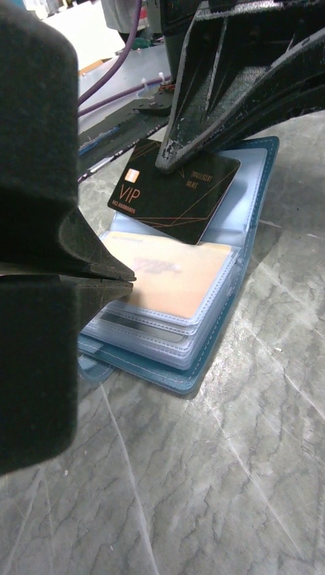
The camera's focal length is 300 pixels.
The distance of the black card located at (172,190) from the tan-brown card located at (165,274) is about 2.5 inches.
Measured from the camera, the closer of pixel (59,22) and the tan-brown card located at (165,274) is the tan-brown card located at (165,274).
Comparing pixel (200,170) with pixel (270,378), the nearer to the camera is pixel (270,378).
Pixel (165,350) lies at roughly 5.1 inches from the camera.
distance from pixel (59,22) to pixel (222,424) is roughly 125.5 inches
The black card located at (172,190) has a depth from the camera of 7.3 inches.
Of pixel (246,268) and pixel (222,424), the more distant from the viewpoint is pixel (246,268).
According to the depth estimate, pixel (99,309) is 3.8 inches from the camera.
